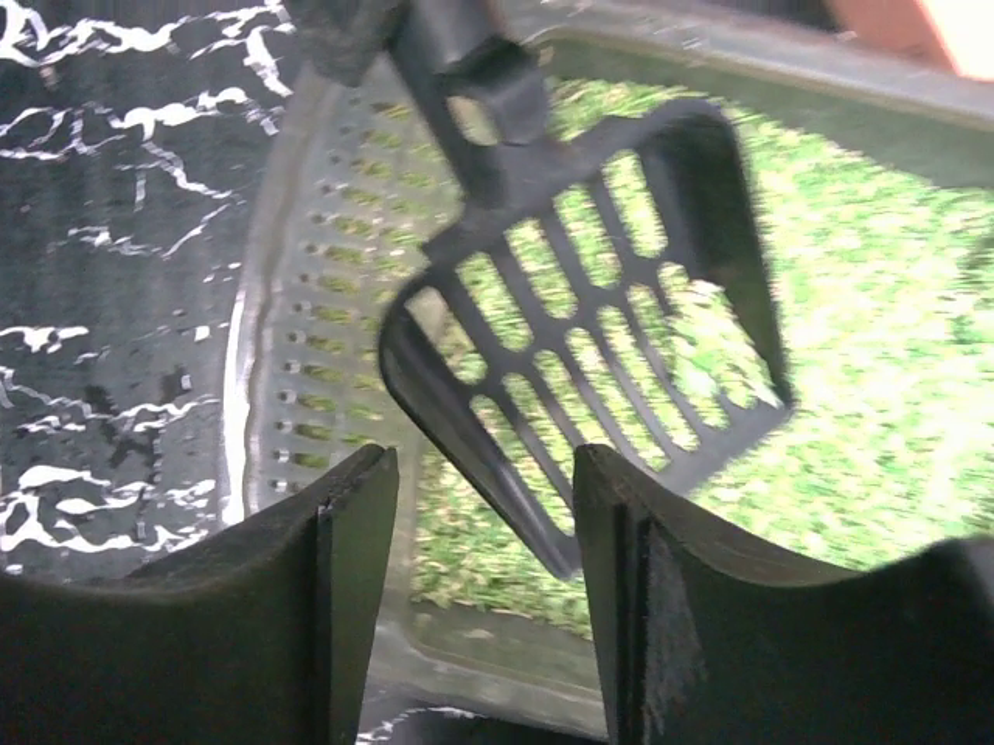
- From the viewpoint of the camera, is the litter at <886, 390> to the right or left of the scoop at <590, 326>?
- Right.
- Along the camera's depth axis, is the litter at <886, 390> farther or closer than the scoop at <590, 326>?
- Farther.
